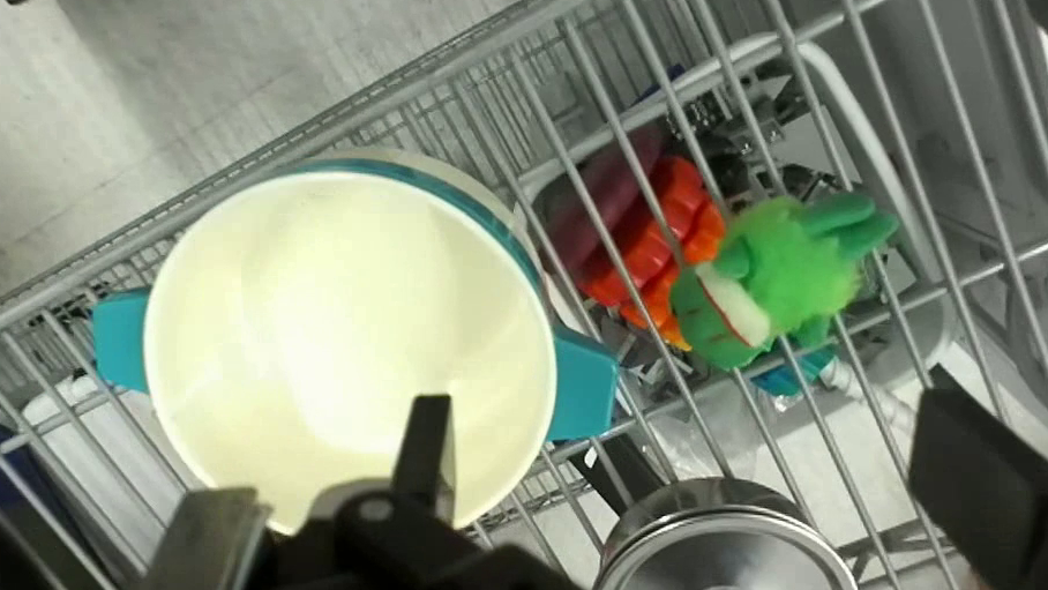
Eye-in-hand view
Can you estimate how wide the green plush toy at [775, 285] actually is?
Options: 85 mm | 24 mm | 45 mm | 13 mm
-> 45 mm
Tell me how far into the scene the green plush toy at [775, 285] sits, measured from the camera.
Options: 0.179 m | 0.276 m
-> 0.276 m
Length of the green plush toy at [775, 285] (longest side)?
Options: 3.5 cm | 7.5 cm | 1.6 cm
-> 7.5 cm
